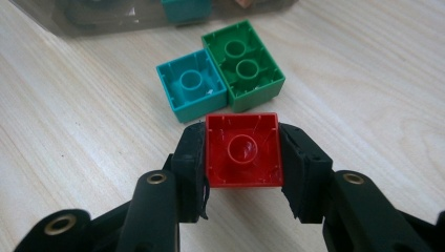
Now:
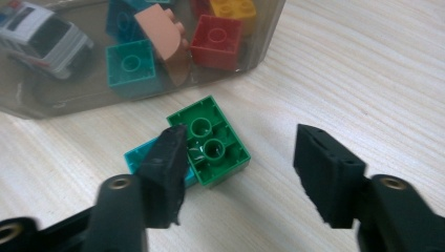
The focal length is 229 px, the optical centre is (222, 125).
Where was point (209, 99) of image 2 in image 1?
[245, 23]
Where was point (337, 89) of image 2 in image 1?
[374, 35]
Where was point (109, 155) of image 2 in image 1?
[137, 77]
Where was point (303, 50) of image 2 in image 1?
out of view
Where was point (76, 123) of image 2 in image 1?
[105, 46]
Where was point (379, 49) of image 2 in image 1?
[424, 0]
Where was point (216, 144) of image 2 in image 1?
[251, 64]
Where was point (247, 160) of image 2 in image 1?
[281, 80]
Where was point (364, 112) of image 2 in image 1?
[402, 59]
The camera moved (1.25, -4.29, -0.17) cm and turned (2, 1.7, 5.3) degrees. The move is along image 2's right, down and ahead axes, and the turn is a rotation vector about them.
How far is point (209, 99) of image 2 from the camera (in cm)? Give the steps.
Match in image 1: (245, 23)
Lens distortion: small
With the camera's turn undone = (245, 23) rotated by (-2, -1.7, -5.3) degrees = (229, 31)
Shift in y = 31 - 99 = -68 px
Pixels from centre = 31 - 125 = -94 px
Depth = (focal length * move down - pixels from centre * move ahead) / shift = (229 * (-4.29) - (-94) * (-0.17)) / (-68) = (-982.41 - 15.98) / (-68) = -998.39 / (-68) = 14.7 cm
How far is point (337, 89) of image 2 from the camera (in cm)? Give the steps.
Match in image 1: (374, 35)
Lens distortion: small
With the camera's turn undone = (374, 35) rotated by (-2, -1.7, -5.3) degrees = (354, 33)
Shift in y = 33 - 89 = -56 px
Pixels from centre = 33 - 125 = -92 px
Depth = (focal length * move down - pixels from centre * move ahead) / shift = (229 * (-4.29) - (-92) * (-0.17)) / (-56) = (-982.41 - 15.64) / (-56) = -998.05 / (-56) = 17.8 cm
